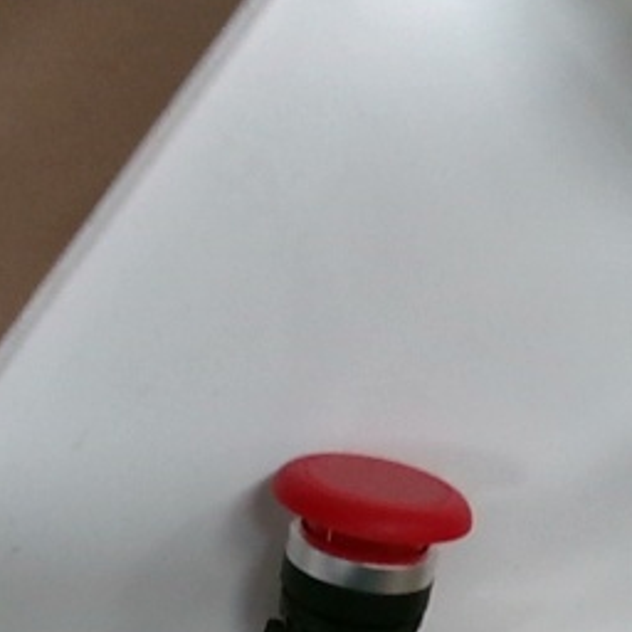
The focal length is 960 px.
- Looking at this photo, what's the depth of the red button at column 366, row 507, in mm?
- 182 mm
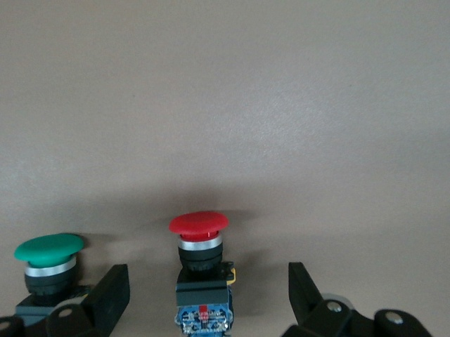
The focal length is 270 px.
- Looking at this photo, what's the depth of the green button at column 49, row 250, in mm?
- 174 mm
